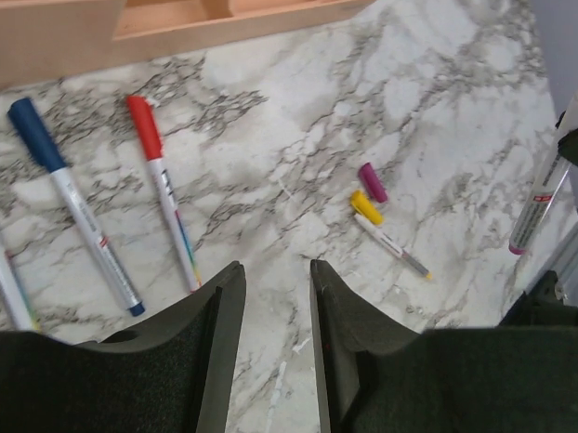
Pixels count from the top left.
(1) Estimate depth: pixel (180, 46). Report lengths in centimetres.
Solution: about 25.1 centimetres
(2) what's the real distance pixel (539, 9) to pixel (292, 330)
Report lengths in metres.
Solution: about 0.668 metres
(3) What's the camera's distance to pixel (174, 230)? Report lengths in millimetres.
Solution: about 245 millimetres
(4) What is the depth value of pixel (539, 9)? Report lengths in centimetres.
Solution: about 59.7 centimetres
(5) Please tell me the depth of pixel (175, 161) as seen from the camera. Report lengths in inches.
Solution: about 10.1 inches
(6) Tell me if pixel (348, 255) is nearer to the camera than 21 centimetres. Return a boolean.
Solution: false
